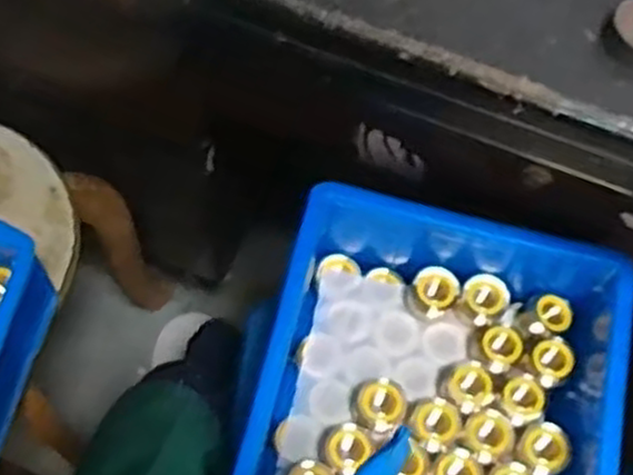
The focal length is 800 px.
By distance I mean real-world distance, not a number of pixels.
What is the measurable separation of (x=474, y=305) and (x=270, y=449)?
209mm

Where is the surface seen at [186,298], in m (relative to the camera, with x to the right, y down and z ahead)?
(-0.191, 0.092, 1.151)

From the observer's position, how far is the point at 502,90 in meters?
0.458

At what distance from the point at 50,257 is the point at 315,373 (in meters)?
0.278

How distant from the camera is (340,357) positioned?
0.665 m

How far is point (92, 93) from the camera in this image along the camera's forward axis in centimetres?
86.9

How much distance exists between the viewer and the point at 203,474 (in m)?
0.603

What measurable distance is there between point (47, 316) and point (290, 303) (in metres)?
0.252

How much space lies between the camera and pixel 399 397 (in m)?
0.624

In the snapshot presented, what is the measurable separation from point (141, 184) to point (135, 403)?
36.4cm

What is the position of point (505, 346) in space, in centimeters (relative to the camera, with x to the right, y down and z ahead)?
(15.4, 9.1, 65.1)

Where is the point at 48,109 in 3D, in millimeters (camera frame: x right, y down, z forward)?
(-300, -140, 894)

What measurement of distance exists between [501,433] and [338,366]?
141 millimetres

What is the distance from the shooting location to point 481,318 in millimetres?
685

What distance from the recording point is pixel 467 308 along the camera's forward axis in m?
0.674

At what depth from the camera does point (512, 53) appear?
468 mm

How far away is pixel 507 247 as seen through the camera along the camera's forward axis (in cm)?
68.4
